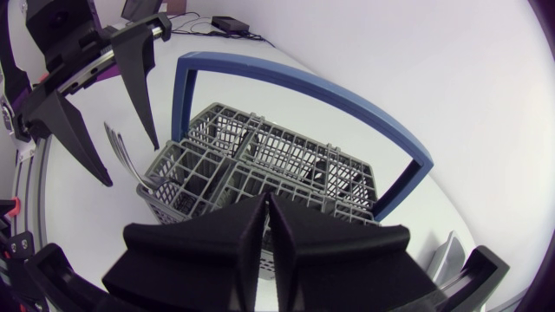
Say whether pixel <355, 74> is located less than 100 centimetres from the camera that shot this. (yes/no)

Yes

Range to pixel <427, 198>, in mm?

I'd estimate 397 millimetres.

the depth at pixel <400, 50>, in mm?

Roughly 463 millimetres from the viewpoint.

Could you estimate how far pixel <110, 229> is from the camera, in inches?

About 7.4 inches.

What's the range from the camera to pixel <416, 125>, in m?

The depth is 0.499 metres.

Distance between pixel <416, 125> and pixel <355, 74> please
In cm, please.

Straight line: 27.5 centimetres.

